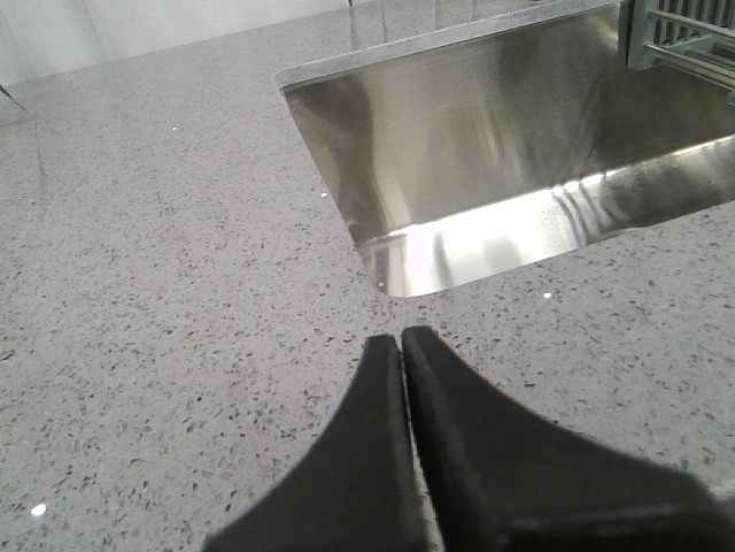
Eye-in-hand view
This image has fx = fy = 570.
the speckled counter seen at (173, 298) ↔ the spot at (427, 160) distance - 39 centimeters.
the spot at (138, 234) ↔ the spot at (516, 229) distance - 42 centimeters.
the spot at (334, 314) ↔ the spot at (318, 512) distance - 17 centimeters.
the spot at (272, 120) ↔ the spot at (520, 21) distance - 28 centimeters.
nearer of the speckled counter seen at (173, 298) and the spot at (427, 160) - The speckled counter seen at (173, 298).
the spot at (520, 21) vs the spot at (334, 314) nearer camera - The spot at (334, 314).
